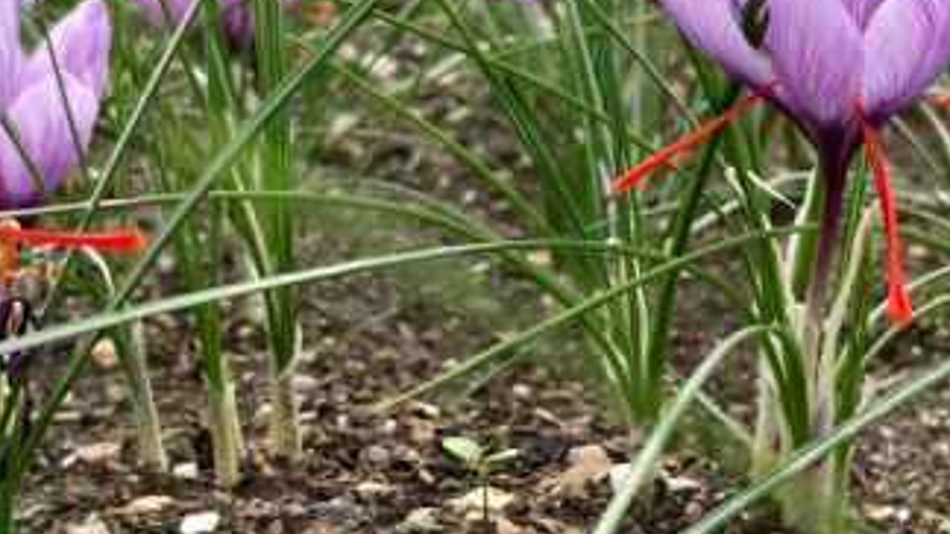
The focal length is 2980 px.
depth to the red saffron stigma at (x=892, y=227):
0.342 meters
